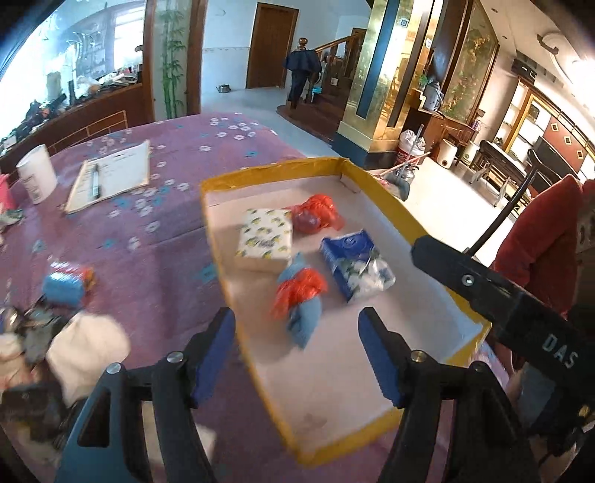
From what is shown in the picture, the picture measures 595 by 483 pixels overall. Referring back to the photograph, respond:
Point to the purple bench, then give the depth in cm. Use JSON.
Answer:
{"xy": [167, 230], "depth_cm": 25.8}

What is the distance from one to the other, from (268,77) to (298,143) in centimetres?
307.3

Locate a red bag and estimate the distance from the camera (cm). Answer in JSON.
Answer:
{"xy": [316, 214], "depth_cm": 26.2}

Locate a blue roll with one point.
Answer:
[67, 284]

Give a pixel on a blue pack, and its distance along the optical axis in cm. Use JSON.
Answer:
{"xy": [357, 266], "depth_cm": 22.3}

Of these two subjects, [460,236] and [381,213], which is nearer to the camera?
[381,213]

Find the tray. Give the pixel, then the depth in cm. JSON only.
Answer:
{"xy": [391, 208], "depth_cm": 29.5}

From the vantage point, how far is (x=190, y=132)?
45.1 centimetres

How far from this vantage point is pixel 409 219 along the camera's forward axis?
0.271 meters

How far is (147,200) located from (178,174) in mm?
80

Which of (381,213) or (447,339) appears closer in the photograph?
(447,339)

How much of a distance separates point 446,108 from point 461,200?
144.7 cm

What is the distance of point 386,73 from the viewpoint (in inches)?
53.19

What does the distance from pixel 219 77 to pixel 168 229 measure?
15.031 ft

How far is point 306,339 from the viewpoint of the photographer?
0.178 meters

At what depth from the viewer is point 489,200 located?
8.331ft

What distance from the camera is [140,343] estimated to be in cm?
16.5

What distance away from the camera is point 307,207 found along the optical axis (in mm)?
263

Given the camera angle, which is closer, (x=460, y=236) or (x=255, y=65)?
(x=460, y=236)

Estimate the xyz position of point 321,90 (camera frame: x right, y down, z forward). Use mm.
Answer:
(375, -2418, 2814)

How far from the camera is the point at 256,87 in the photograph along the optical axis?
12.664 ft

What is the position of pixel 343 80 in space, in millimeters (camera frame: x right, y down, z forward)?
(681, -2476, 2600)

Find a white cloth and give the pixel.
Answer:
(87,353)
